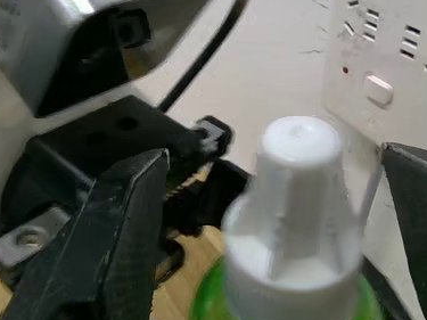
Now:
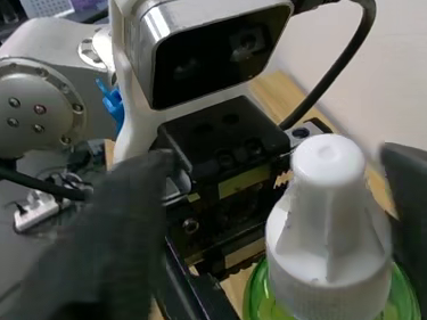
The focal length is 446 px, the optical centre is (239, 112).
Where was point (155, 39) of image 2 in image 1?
moved
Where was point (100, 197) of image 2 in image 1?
on the gripper
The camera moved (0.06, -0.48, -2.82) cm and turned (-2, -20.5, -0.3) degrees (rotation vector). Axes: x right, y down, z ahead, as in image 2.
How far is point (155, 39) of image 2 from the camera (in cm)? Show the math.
In image 1: it moved, so can't triangulate
Depth by eye: about 11.1 cm
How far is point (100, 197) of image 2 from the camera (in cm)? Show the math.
In image 1: it moves with the camera, so can't triangulate
Depth by eye: about 8.0 cm
